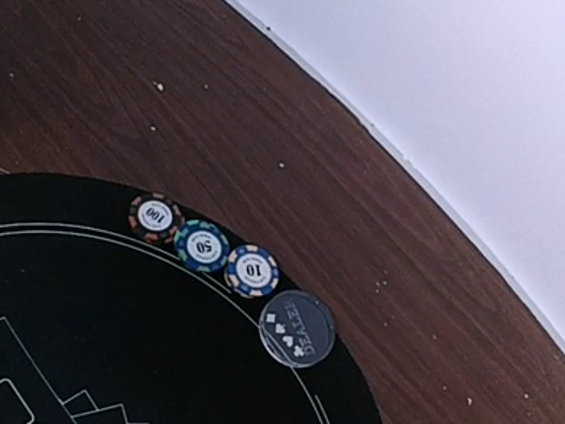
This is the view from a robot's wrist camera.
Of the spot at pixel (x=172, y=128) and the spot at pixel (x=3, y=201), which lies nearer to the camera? The spot at pixel (x=3, y=201).
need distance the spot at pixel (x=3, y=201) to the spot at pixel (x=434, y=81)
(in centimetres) 42.3 cm.
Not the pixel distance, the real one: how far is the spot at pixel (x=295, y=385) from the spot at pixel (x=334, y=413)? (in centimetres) 3.7 cm.
